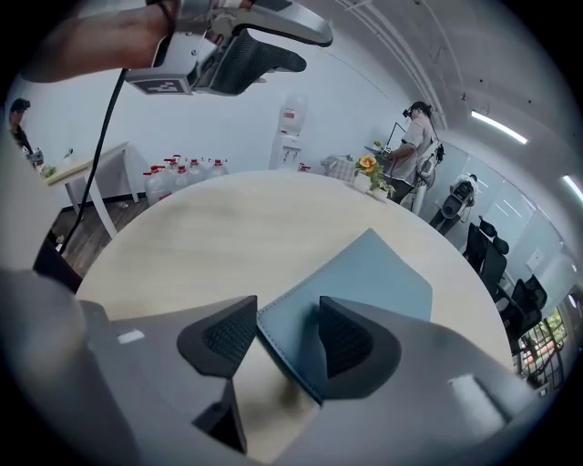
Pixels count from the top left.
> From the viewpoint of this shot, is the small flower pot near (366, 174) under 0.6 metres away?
Yes.
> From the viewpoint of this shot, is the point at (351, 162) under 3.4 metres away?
Yes.
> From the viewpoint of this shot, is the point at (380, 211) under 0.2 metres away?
No.
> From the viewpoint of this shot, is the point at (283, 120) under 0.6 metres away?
No.
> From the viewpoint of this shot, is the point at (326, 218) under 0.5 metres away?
Yes.
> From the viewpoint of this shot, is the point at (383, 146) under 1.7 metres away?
No.
